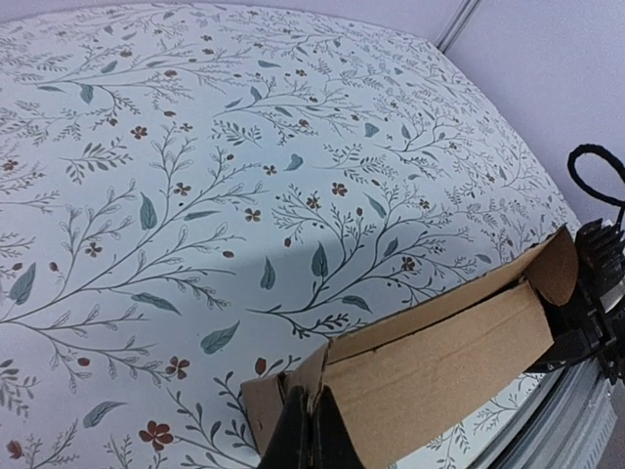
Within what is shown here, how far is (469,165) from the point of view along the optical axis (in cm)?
43.9

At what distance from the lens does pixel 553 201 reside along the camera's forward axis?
0.51 meters

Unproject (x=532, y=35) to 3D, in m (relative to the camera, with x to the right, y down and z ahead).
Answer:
(0.513, -0.446, 0.557)

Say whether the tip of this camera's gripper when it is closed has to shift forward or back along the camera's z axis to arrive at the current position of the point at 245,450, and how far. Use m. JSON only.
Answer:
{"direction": "back", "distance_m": 0.033}

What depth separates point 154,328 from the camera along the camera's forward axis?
195 mm

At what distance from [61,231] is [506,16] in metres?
0.93

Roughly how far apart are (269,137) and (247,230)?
0.374 ft

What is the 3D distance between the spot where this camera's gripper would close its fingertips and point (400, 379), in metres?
0.05

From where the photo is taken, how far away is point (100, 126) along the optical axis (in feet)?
0.85

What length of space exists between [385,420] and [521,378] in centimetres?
25.9

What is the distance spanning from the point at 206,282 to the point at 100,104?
0.723 feet

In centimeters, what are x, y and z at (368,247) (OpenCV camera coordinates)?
(5.2, 1.6, 29.2)

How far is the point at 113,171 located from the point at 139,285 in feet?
0.35

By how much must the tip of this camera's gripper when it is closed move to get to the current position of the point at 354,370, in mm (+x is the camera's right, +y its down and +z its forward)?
(17, 1, 26)

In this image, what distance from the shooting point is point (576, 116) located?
0.52 m

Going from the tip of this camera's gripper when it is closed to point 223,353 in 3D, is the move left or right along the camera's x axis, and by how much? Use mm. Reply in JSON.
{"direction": "left", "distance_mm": 57}

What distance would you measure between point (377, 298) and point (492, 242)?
7.77 inches

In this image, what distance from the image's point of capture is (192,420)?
0.17m

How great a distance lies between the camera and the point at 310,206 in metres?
0.29

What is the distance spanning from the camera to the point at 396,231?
1.036 ft

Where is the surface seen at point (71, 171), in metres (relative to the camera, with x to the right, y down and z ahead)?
(-0.199, -0.049, 0.228)

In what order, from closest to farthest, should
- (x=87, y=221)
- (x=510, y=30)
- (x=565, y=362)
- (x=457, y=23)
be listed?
(x=565, y=362) < (x=87, y=221) < (x=510, y=30) < (x=457, y=23)

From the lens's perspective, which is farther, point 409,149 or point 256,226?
point 409,149

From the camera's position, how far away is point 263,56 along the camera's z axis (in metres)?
0.41

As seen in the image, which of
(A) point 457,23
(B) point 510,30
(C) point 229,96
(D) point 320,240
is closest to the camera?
(D) point 320,240

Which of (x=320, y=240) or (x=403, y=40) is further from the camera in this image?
(x=403, y=40)

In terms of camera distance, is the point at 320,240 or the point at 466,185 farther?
the point at 466,185
